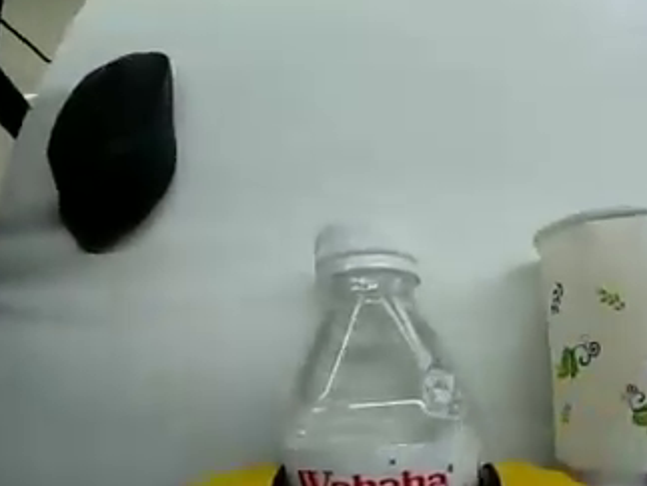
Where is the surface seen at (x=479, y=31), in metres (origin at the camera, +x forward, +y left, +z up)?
(0.218, -0.088, 0.129)

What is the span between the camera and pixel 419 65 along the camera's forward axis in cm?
20.5

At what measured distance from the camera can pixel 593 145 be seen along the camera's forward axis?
0.185m

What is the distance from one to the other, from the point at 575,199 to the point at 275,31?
0.183 m

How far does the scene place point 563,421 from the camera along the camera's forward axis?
4.22 inches

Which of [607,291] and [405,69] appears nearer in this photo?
[607,291]

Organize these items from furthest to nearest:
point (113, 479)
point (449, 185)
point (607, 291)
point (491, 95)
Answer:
point (491, 95) > point (449, 185) > point (113, 479) > point (607, 291)

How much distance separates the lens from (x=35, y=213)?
180 millimetres

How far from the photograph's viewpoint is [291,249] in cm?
16.7

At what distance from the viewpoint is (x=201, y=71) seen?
20.9 cm

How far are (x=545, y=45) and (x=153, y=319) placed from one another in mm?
260

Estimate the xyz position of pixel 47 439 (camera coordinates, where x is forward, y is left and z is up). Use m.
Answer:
(0.140, 0.124, -0.079)

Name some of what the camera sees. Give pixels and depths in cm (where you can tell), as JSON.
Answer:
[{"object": "clear water bottle", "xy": [377, 467]}, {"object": "floral paper cup", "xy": [619, 337], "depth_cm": 9.4}, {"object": "black pouch", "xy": [115, 147], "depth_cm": 15.9}, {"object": "white table", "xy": [455, 47], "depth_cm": 21.1}]

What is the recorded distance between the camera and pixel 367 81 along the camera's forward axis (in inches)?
7.90

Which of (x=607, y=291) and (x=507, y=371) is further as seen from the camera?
(x=507, y=371)

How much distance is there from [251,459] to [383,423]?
72mm

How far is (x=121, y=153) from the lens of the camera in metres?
0.159
